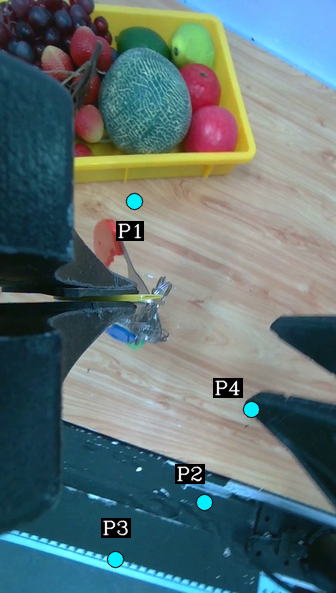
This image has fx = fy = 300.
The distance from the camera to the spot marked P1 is 17 inches.
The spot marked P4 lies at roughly 5 inches from the camera.
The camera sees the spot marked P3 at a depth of 14 inches.
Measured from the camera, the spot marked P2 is 15 inches away.
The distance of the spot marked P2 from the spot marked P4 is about 12 inches.
